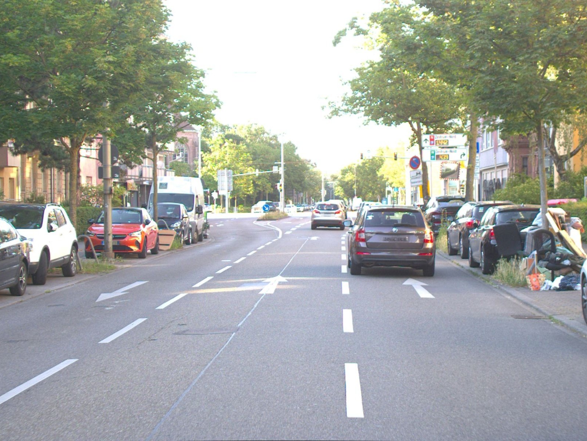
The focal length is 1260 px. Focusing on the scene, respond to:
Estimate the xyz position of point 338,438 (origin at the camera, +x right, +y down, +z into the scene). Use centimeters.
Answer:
(29, 142, 826)

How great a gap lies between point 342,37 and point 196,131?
705cm

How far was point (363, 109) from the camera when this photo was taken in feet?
172

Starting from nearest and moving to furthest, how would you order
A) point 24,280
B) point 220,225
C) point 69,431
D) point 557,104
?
point 69,431
point 24,280
point 557,104
point 220,225

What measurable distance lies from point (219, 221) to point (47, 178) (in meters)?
17.3

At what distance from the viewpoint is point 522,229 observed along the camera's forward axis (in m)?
23.8

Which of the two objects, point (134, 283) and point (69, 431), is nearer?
point (69, 431)

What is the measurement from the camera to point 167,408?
30.4 ft

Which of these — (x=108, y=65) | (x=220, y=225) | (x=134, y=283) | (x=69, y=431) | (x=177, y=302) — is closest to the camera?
(x=69, y=431)

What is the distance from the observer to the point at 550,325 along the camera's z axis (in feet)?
54.3

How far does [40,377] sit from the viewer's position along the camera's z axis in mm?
11362

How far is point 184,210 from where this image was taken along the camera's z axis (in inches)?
1850

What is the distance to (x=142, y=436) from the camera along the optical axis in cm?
819

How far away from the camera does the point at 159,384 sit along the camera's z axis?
10637 mm

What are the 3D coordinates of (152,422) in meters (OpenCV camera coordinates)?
(-0.98, 1.40, 8.78)

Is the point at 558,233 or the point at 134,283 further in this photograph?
the point at 134,283

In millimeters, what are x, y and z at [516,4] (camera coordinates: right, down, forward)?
(4289, -4124, 24230)

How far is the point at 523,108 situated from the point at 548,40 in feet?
4.33

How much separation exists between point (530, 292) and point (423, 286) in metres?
2.04

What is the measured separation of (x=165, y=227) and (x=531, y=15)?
17.8 metres

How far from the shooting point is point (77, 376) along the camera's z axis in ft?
37.5

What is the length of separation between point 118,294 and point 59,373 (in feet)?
33.6

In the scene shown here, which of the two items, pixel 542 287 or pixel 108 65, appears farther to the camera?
pixel 108 65
